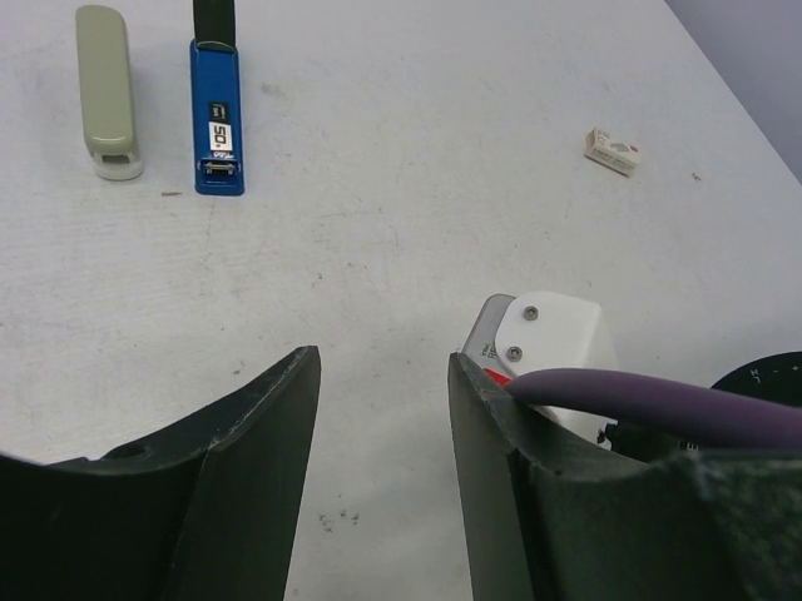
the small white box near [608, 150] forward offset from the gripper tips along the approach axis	337 mm
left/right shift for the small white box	Right by 202 mm
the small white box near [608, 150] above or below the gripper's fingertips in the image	Above
